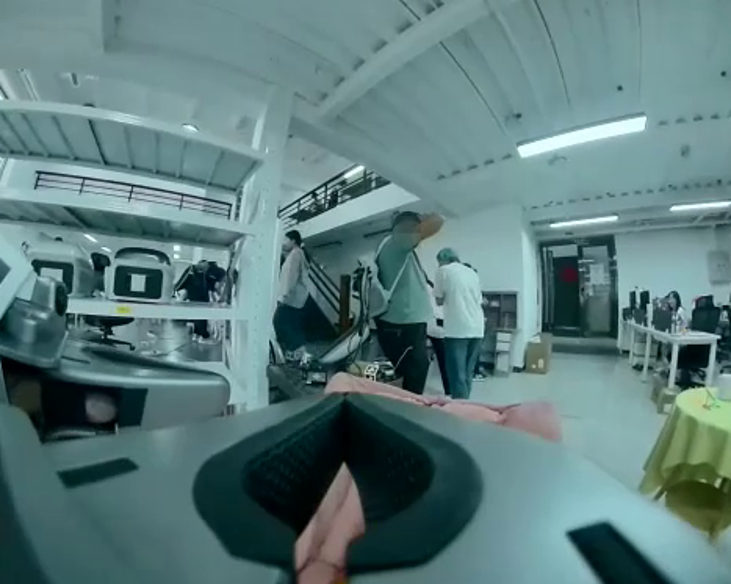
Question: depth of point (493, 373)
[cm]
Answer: 338.3 cm.

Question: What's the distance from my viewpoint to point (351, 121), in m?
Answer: 2.058 m.

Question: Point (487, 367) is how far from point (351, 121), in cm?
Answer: 390.9 cm.

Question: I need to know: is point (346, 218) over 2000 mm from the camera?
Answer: Yes.

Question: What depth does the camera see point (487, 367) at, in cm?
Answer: 356.0 cm.

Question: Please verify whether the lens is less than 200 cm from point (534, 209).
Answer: No.

